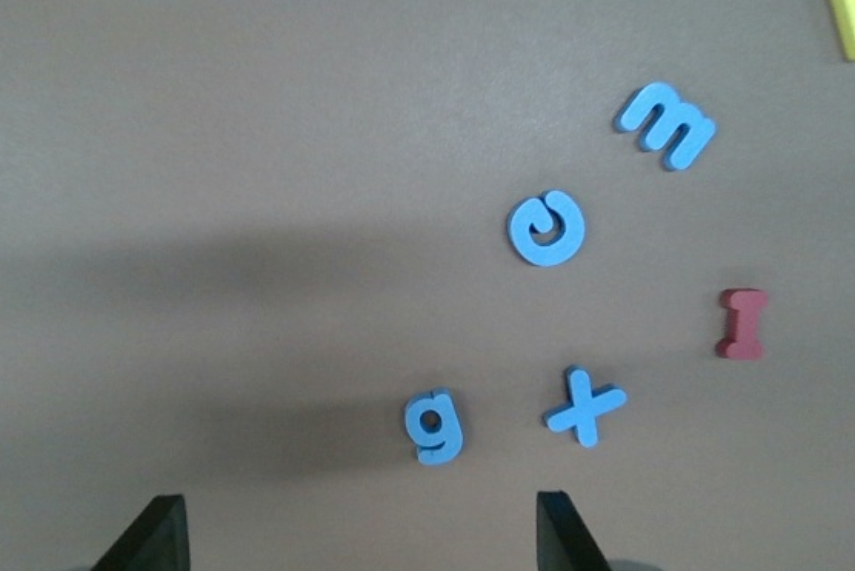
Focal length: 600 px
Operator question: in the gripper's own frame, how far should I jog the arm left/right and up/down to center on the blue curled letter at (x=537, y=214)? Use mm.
Go 70 mm right and 79 mm up.
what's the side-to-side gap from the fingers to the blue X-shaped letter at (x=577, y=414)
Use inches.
Roughly 3.6 in right.
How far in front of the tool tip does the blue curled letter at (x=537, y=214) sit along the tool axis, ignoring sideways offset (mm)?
About 101 mm, forward only.
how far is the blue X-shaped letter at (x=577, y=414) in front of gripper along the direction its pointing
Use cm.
10.5 cm ahead.
